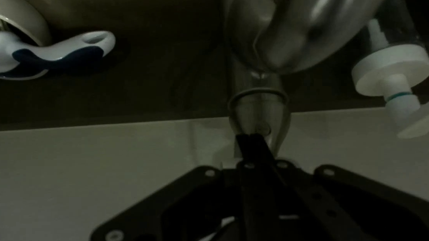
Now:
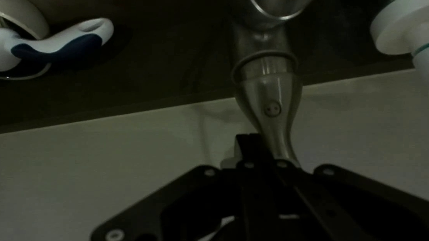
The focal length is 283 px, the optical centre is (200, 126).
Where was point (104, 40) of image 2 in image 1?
[105, 52]
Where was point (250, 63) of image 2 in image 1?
[247, 96]
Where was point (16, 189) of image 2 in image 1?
[1, 190]
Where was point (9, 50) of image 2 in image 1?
[11, 54]
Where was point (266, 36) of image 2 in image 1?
[263, 75]
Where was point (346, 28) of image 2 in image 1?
[331, 64]
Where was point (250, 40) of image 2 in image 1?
[247, 75]
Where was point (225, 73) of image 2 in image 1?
[218, 94]
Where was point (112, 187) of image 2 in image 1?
[101, 195]
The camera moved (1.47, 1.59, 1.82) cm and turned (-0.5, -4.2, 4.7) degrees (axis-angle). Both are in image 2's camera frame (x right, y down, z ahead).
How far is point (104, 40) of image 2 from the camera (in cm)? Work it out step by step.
Same point in image 1: (105, 52)
Lens distortion: small
Corrected for the turn = (105, 52) rotated by (0.5, 4.2, -4.7) degrees = (122, 58)
Parallax in x = 122 - 104 = 18 px
Pixels from centre = 122 - 200 = -78 px
Depth = (focal length × move right - pixels from centre × move ahead) / parallax = (283 × 1.47 - (-78) × 1.82) / 18 = (416.01 - (-141.96)) / 18 = 557.97 / 18 = 31.0 cm
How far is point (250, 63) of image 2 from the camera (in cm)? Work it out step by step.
Same point in image 1: (247, 96)
Lens distortion: small
Corrected for the turn = (247, 96) rotated by (0.5, 4.2, -4.7) degrees = (266, 88)
Parallax in y = 88 - 63 = 25 px
Pixels from centre = 88 - 126 = -38 px
Depth = (focal length × move down - pixels from centre × move ahead) / parallax = (283 × 1.59 - (-38) × 1.82) / 25 = (449.97 - (-69.16)) / 25 = 519.13 / 25 = 20.8 cm
